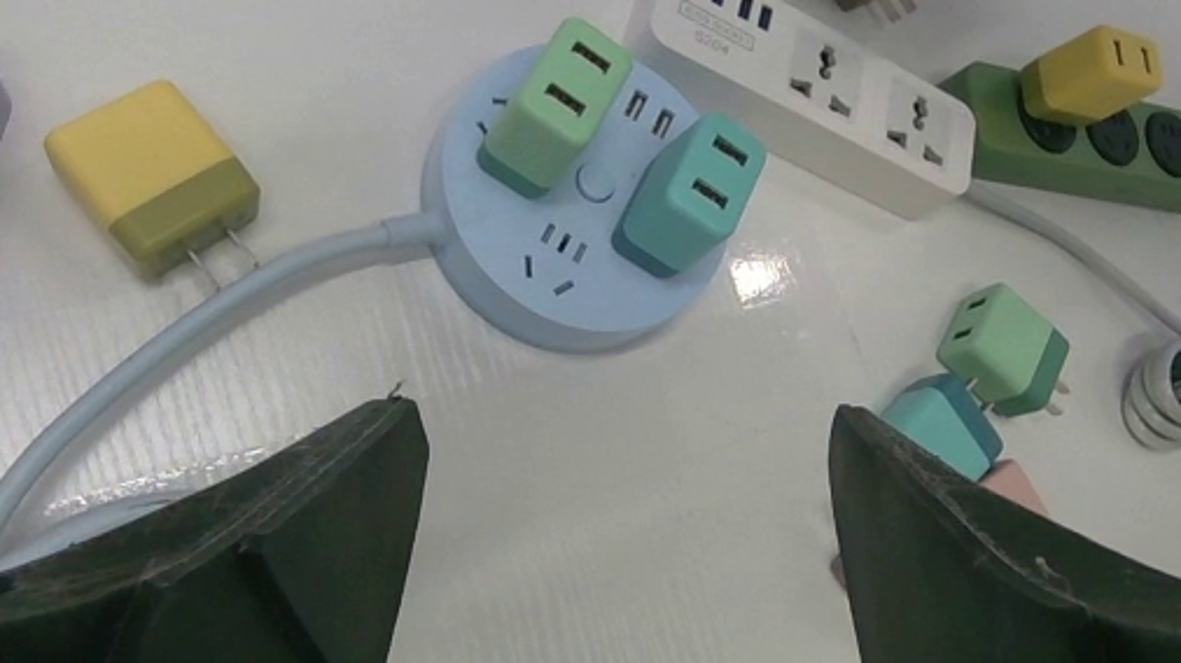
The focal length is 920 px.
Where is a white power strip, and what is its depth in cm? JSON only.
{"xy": [834, 108], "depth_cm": 37.9}
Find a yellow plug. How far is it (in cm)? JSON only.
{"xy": [1102, 73], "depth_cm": 38.5}
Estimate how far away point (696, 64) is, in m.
0.348
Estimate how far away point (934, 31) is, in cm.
45.4
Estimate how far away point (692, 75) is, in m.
0.353
